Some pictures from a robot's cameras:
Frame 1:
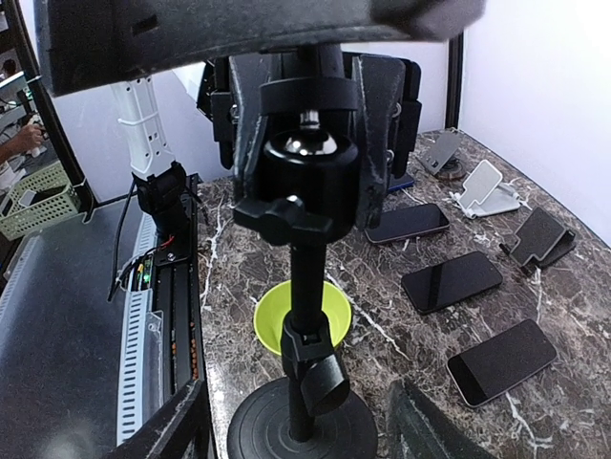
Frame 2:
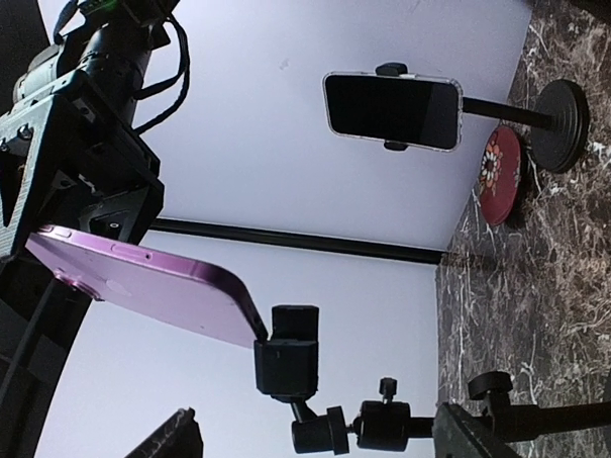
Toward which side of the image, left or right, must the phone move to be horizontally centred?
left
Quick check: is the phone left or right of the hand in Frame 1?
right
